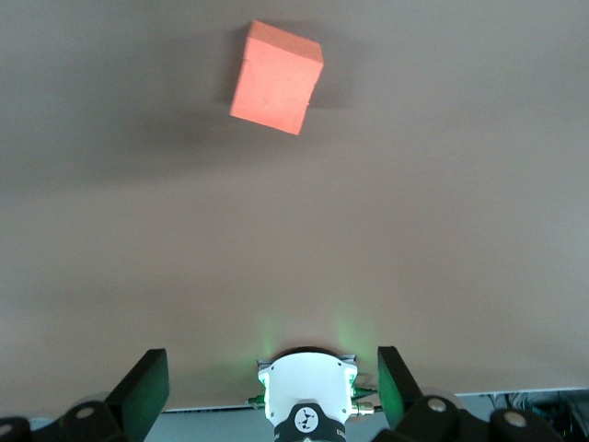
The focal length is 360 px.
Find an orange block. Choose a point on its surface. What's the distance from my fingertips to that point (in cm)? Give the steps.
Where the fingertips would meet: pixel (273, 352), depth: about 16.4 cm
Orange block: pixel (274, 77), depth: about 27.4 cm
Ahead = object depth - fingertip depth = 27.4 - 16.4 = 11.0 cm
Right of the fingertips: about -0.6 cm
Down from the fingertips: about -17.1 cm
Distance = sqrt(ahead^2 + right^2 + down^2) = sqrt(11.0^2 + (-0.6)^2 + (-17.1)^2) = 20.3 cm
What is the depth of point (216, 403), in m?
0.816
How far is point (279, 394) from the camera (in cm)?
60.9
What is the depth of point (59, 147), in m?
0.377
